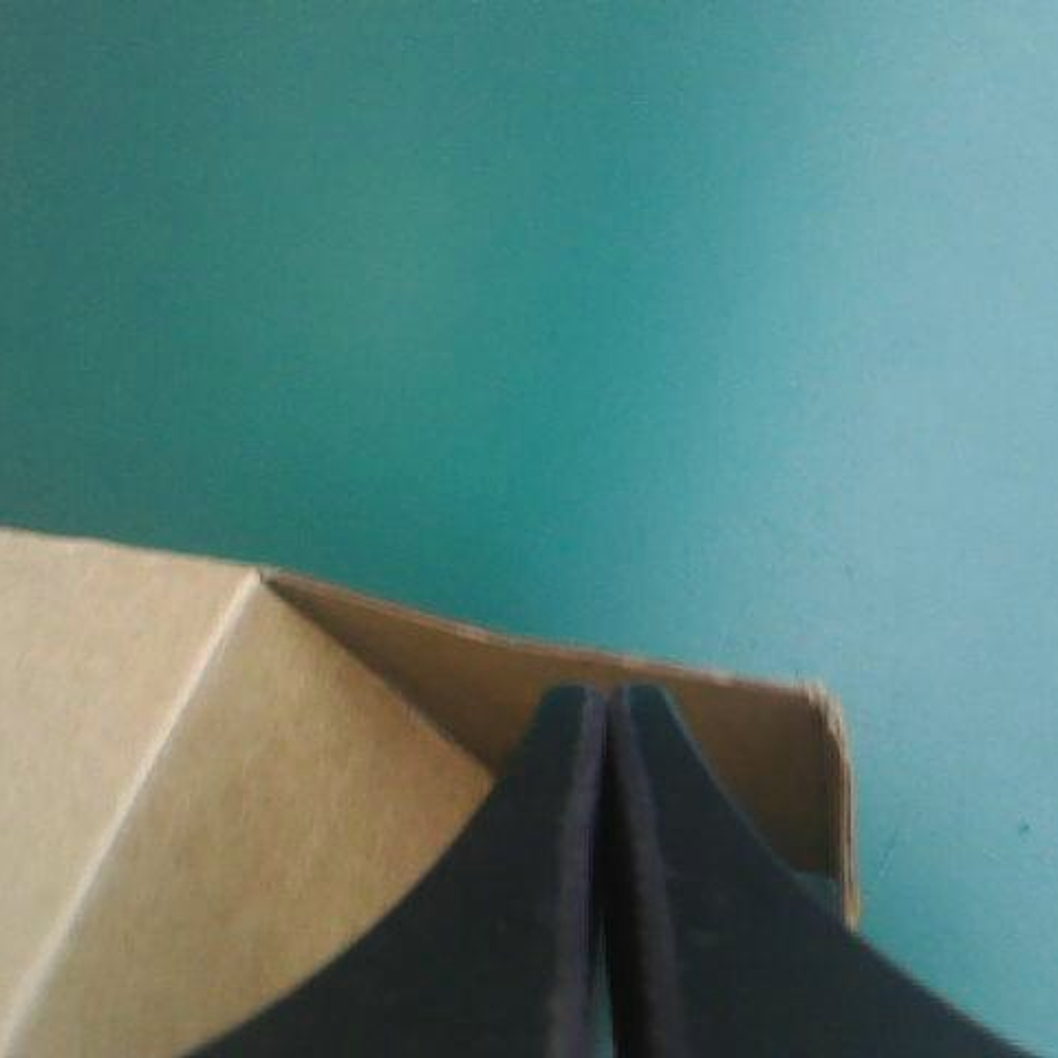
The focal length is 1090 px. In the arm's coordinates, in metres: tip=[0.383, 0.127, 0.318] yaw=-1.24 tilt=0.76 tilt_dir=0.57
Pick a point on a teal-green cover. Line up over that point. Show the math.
Teal-green cover: at (772, 265)
Spot straight below the gripper: (753, 859)
Offset right in the image ~ 0.015 m
Offset up in the image ~ 0.205 m
Image right, in the arm's axes = (cos(yaw), sin(yaw)) = (cos(-1.24), sin(-1.24)) = (0.325, -0.946)
Image up, in the arm's axes = (-sin(yaw), cos(yaw)) = (0.946, 0.325)
Move = offset right * image right + offset up * image up = 0.015 * (0.325, -0.946) + 0.205 * (0.946, 0.325) = (0.199, 0.052) m
Target = tip + move = (0.383, 0.127) + (0.199, 0.052) = (0.582, 0.179) m
Distance to move = sqrt(0.199**2 + 0.052**2) = 0.206 m
Already lined up (within 0.02 m)? 0.206 >= 0.02, so no
